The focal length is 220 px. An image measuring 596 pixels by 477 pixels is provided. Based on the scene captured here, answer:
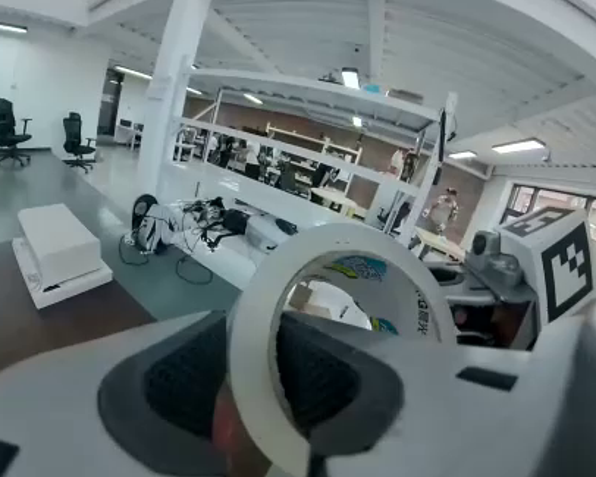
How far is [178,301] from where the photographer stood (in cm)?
136.7

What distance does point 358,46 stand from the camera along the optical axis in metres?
2.156

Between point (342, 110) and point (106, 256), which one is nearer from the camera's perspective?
point (106, 256)

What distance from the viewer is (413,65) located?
225.3cm

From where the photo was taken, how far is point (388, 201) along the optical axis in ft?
20.245

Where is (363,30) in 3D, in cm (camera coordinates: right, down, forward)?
(85.4, -218.0, 180.3)

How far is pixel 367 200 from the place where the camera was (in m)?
6.365

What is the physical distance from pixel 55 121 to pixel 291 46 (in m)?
4.698

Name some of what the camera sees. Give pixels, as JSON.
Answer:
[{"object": "ring", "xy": [385, 275]}]

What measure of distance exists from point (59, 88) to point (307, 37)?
4.646 meters

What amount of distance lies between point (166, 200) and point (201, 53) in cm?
361.0

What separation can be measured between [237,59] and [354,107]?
340.3cm

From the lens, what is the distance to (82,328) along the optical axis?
290 mm

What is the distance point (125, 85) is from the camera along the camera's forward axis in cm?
378.2

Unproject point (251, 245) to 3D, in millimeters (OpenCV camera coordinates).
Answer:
(-351, 61, 1684)

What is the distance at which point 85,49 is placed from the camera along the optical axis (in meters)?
2.024

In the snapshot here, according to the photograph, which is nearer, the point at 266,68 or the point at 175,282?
the point at 175,282

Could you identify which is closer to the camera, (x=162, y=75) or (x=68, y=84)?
(x=162, y=75)
